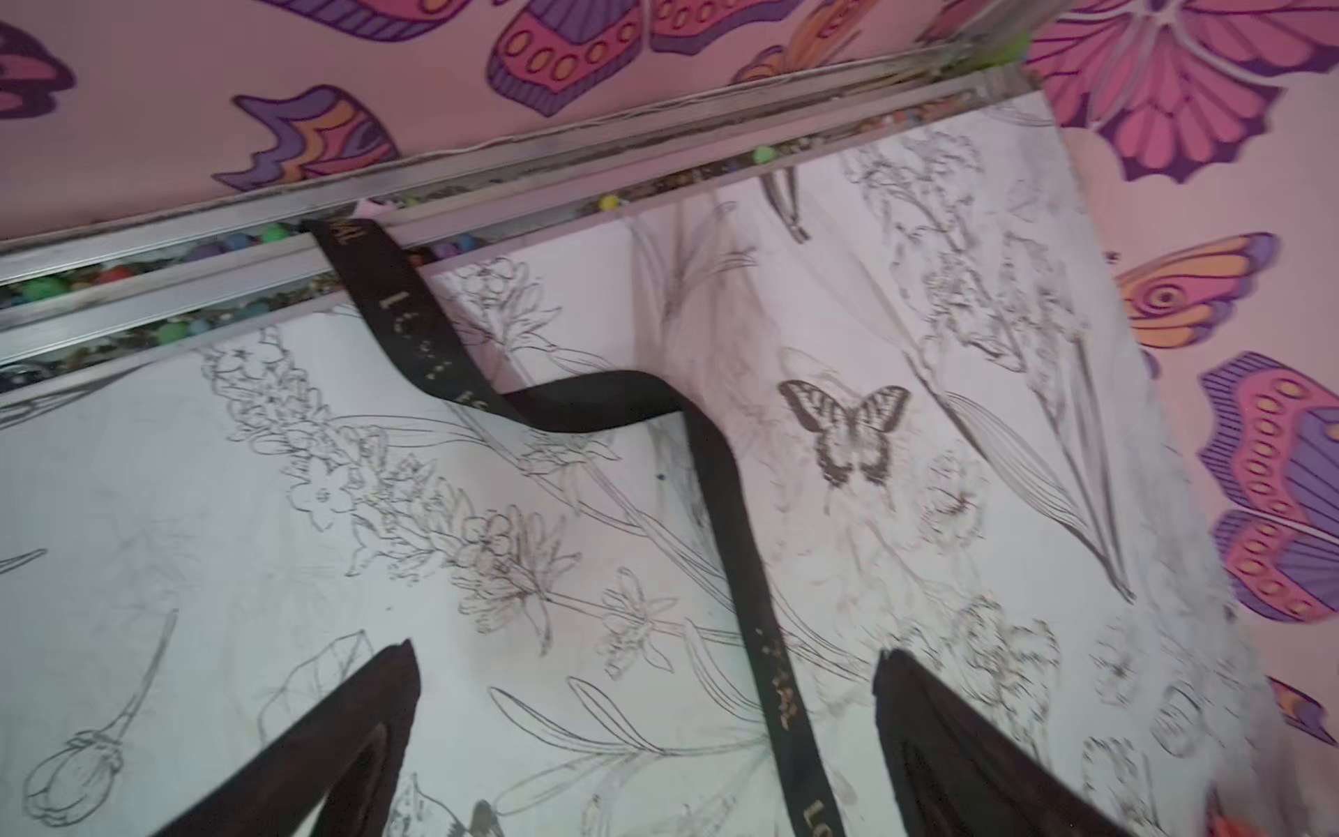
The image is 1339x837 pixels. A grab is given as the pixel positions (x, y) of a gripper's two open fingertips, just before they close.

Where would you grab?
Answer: [[383, 408], [487, 331]]

